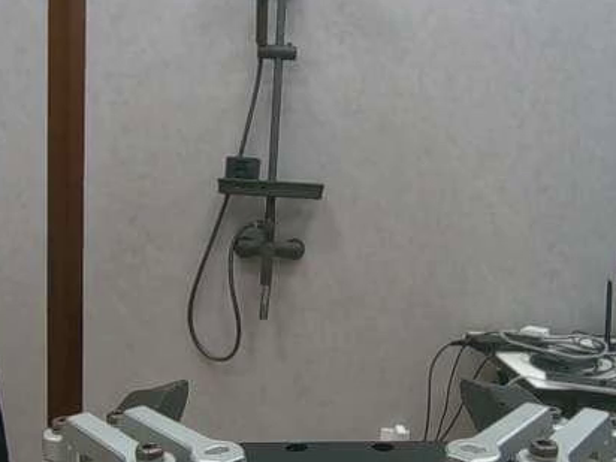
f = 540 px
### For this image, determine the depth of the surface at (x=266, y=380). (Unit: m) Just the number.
1.458

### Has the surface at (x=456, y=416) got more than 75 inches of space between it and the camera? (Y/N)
N

